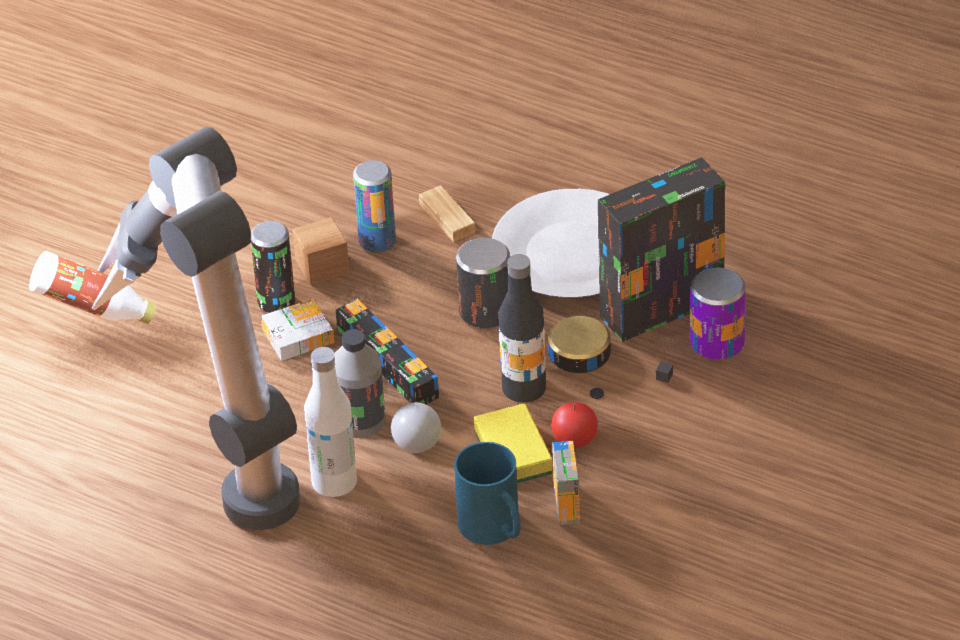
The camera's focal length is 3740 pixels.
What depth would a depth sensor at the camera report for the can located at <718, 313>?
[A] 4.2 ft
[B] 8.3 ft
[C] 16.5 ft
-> [C]
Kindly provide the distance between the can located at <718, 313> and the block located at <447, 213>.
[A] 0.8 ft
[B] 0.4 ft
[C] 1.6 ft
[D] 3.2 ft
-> [C]
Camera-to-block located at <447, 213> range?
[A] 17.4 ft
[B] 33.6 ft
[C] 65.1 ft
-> [A]
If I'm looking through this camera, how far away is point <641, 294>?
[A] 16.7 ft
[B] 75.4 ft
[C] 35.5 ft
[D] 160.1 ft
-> [A]
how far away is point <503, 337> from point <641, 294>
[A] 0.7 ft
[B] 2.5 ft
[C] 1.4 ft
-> [A]
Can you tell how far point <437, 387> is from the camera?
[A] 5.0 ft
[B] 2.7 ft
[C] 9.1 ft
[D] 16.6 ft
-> [D]
